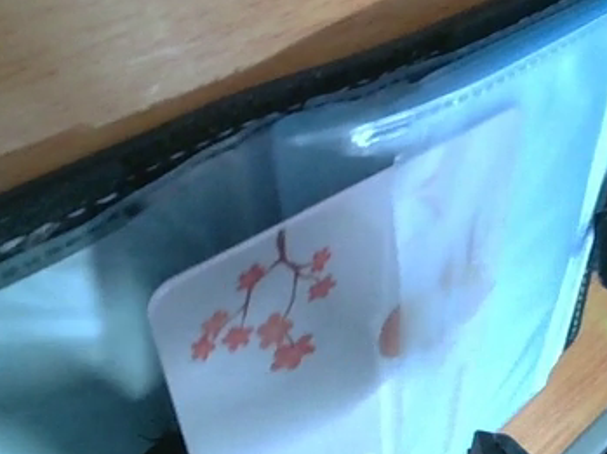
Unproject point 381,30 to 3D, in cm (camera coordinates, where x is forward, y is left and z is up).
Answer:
(8.3, -1.0, 2.4)

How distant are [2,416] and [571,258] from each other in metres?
0.11

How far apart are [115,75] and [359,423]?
68 mm

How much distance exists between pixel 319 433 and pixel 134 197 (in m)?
0.05

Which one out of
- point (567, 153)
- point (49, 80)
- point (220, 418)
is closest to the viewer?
point (49, 80)

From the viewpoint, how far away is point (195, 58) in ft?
0.23

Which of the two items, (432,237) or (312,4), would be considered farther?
(432,237)

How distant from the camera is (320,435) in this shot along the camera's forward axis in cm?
10.2

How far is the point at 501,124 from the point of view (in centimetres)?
9.3

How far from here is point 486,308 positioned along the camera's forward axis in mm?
121

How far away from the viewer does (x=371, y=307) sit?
9.4 cm

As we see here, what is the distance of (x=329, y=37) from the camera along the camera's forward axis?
0.08 m

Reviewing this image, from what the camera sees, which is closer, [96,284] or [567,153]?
[96,284]

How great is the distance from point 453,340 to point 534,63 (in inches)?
1.97

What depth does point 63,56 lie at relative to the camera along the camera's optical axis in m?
0.06

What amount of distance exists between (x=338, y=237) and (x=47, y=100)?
36 millimetres

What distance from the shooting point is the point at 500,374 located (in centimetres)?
14.3

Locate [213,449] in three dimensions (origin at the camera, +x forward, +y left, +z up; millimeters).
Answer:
(87, 12, -29)

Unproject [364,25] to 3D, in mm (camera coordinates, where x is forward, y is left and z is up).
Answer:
(81, -7, 24)

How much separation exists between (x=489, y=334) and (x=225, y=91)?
78mm

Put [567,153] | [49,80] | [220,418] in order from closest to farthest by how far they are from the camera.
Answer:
[49,80], [220,418], [567,153]

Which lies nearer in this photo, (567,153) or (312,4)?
(312,4)

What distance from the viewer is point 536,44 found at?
0.09 meters
